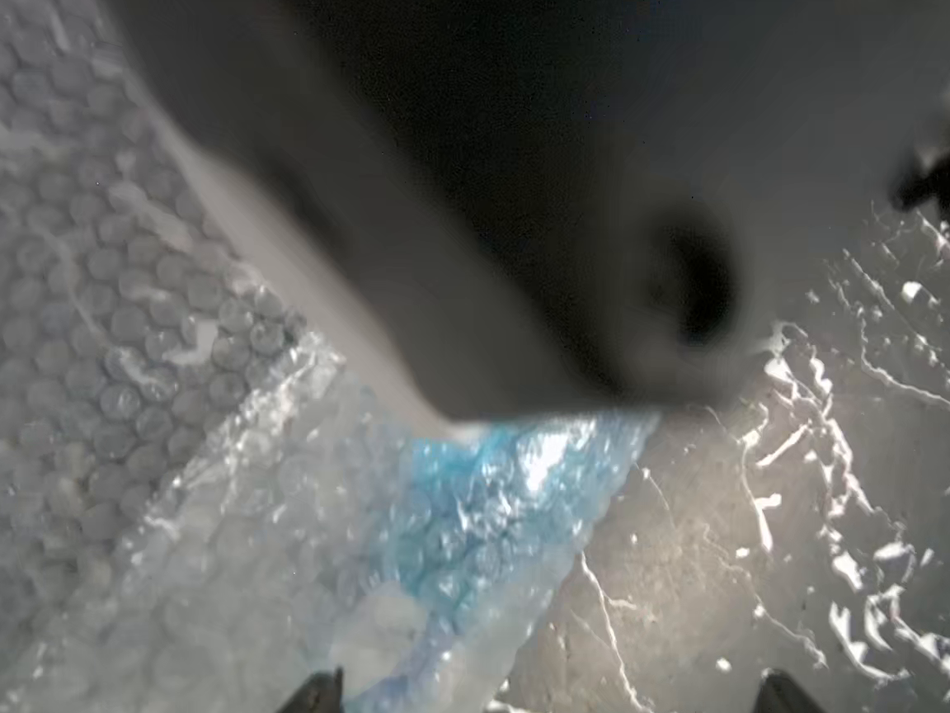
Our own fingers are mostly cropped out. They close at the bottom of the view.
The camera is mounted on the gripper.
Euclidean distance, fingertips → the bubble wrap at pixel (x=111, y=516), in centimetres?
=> 14.7 cm
